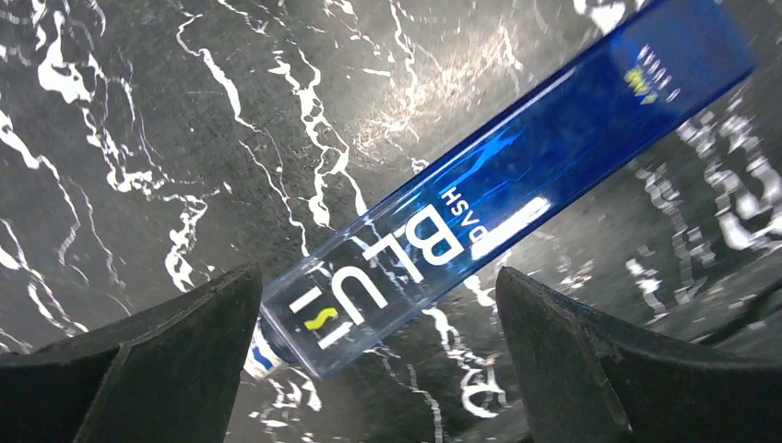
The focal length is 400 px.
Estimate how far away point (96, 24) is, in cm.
25.9
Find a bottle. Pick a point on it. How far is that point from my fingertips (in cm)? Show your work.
Where the fingertips would meet: pixel (377, 272), depth ≈ 14.9 cm
Bottle: pixel (671, 59), depth ≈ 19.2 cm
Ahead = object depth - fingertip depth = 19.2 - 14.9 = 4.3 cm
Right of the fingertips ≈ 14.3 cm
Down from the fingertips ≈ -9.8 cm
Distance = √(ahead² + right² + down²) = √(4.3² + 14.3² + (-9.8)²) = 17.9 cm
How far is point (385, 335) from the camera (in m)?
0.21
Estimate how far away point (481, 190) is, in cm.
20.2
